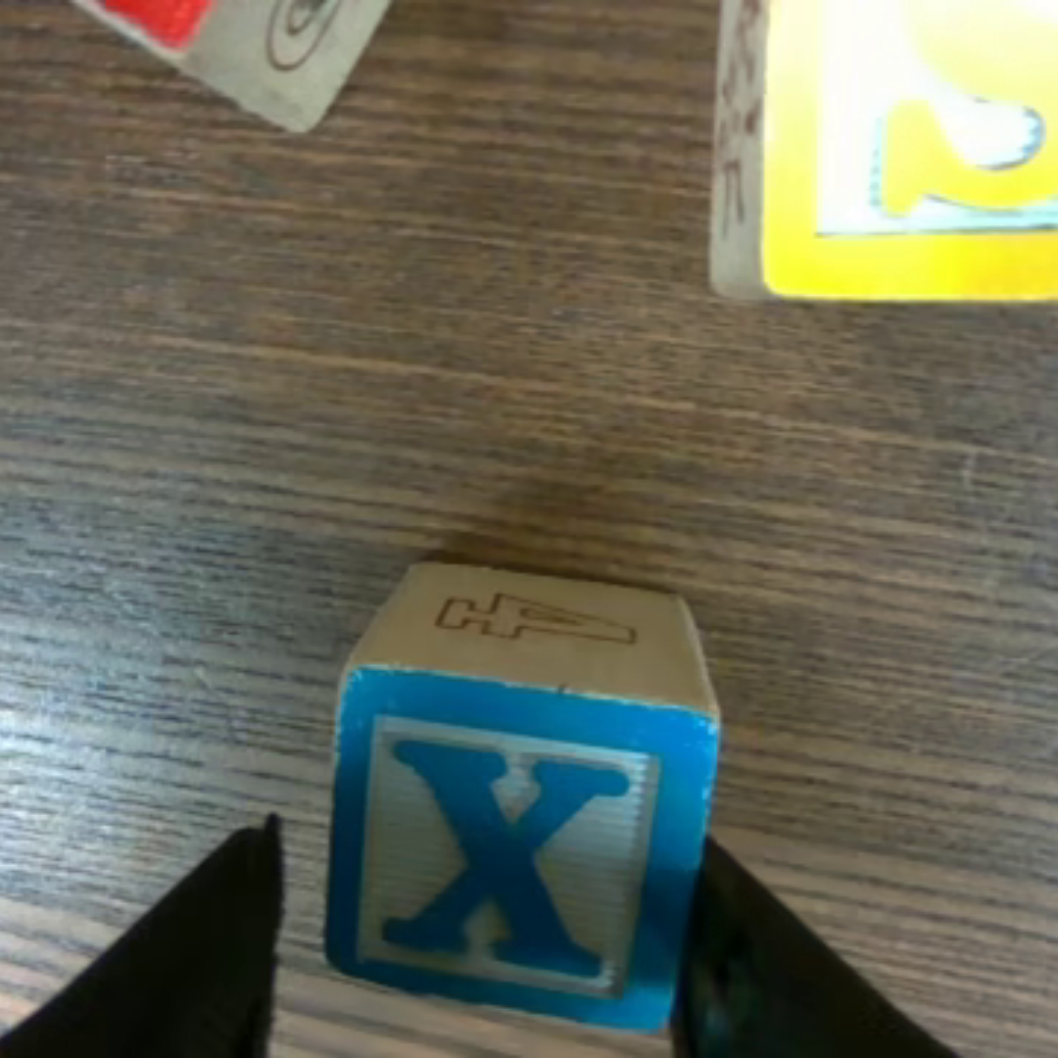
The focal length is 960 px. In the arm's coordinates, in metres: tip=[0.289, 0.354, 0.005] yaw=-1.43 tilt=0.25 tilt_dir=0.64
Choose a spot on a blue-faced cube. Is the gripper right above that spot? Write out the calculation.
Blue-faced cube: pixel (524, 777)
Where the gripper would land: (470, 876)
Gap right in the picture ≈ 0.006 m
Gap up in the picture ≈ 0.017 m
Picture right, in the arm's axes = (cos(yaw), sin(yaw)) = (cos(-1.43), sin(-1.43)) = (0.140, -0.990)
Picture up, in the arm's axes = (-sin(yaw), cos(yaw)) = (0.990, 0.140)
Move = gap right × picture right + gap up × picture up = 0.006 × (0.140, -0.990) + 0.017 × (0.990, 0.140) = (0.018, -0.004) m
Target = tip + move = (0.289, 0.354) + (0.018, -0.004) = (0.307, 0.350) m
Distance to move = √(0.018² + (-0.004)²) = 0.018 m
Lined up (within 0.02 m)? 0.018 < 0.02, so yes
